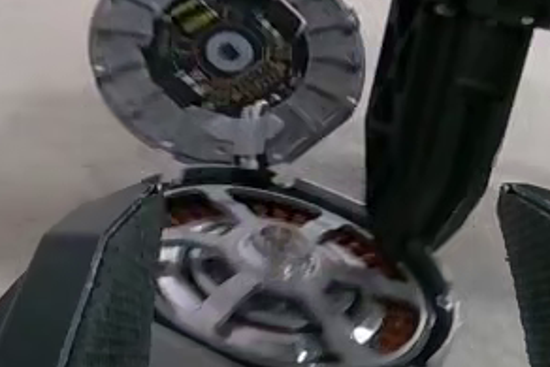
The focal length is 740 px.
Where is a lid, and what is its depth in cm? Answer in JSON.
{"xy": [226, 51], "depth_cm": 21.1}
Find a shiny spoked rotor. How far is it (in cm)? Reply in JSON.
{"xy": [272, 279], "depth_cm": 17.7}
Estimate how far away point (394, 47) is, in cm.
19.4
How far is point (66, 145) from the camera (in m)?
0.26
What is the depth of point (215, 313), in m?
0.16
